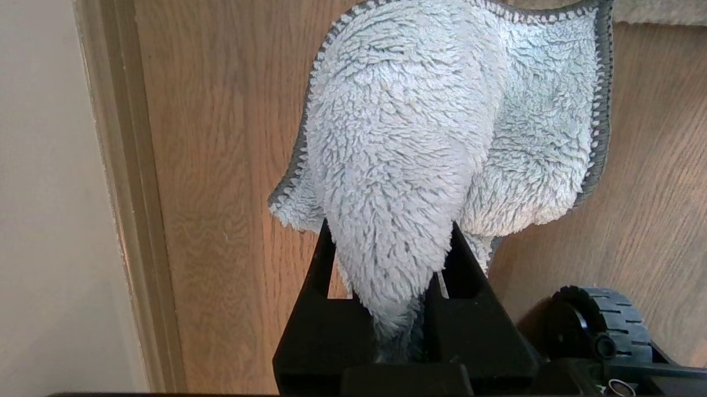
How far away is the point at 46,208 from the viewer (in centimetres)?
32.4

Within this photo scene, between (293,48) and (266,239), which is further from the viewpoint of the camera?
(266,239)

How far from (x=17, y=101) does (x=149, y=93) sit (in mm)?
158

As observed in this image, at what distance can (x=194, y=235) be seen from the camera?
0.510m

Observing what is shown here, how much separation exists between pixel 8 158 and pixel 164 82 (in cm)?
18.8

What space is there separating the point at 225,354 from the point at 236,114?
391 millimetres

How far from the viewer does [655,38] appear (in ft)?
1.372

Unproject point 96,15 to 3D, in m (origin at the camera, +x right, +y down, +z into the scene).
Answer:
(-0.246, -0.176, 0.353)

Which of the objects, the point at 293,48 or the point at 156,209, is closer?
the point at 293,48

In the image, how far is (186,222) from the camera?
1.647 ft

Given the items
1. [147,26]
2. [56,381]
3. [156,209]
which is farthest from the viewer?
[156,209]

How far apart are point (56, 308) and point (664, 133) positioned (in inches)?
27.78

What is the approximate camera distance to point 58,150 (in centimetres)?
33.0

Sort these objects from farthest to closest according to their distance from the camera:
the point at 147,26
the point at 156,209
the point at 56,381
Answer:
the point at 156,209, the point at 147,26, the point at 56,381

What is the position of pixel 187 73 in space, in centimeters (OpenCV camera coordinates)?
(-19.3, -14.5, 42.9)

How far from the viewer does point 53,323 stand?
1.138ft

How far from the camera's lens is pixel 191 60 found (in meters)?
0.423

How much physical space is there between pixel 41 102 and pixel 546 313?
647mm

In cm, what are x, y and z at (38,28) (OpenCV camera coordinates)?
(-25.5, -13.8, 29.9)

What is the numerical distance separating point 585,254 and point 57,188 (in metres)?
0.640

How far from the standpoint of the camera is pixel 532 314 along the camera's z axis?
56.8 cm

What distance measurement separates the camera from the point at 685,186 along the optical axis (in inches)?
19.22
